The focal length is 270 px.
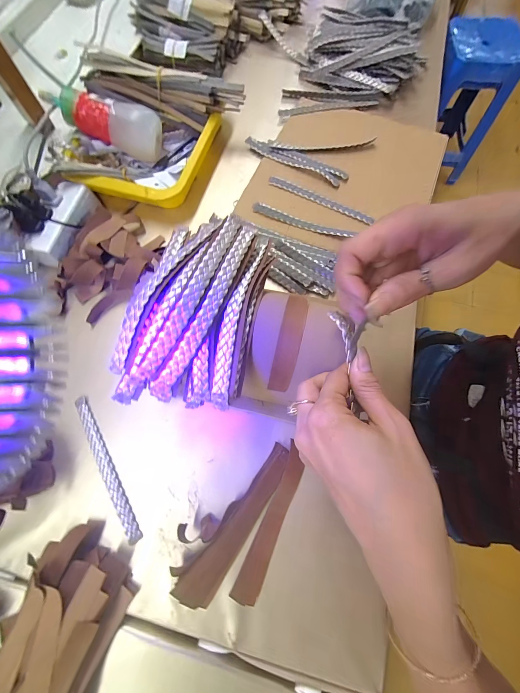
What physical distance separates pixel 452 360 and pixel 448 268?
0.881 feet

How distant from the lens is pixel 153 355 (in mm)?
207

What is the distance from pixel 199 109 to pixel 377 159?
0.953ft

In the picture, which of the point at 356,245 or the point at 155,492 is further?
the point at 155,492

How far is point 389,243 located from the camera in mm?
171

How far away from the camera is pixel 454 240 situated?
0.166 m

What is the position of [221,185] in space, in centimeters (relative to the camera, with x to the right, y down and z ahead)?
(-6.7, -28.3, 46.9)

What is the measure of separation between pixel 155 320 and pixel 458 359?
0.398 meters

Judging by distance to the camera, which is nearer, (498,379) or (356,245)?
(356,245)

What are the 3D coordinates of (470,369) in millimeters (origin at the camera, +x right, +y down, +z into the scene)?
(278, 30, 354)

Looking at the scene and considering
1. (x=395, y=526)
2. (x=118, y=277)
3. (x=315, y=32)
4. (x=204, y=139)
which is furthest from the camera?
(x=315, y=32)

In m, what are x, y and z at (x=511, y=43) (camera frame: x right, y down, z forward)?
(0.863, -1.041, 0.918)

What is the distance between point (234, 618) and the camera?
0.851 ft

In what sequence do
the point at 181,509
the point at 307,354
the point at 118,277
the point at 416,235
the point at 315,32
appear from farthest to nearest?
the point at 315,32 > the point at 118,277 > the point at 181,509 > the point at 307,354 > the point at 416,235

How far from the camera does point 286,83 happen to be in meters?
0.498

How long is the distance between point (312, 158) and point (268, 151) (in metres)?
0.072

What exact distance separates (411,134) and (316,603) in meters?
0.660

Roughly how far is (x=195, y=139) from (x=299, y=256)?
287 mm

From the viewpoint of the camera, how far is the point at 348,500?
0.506 ft

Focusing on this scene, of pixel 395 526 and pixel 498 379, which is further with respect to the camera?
pixel 498 379

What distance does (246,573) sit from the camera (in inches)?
10.60

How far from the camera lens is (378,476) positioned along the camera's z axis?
0.143 m

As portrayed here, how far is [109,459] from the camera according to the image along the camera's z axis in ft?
0.994
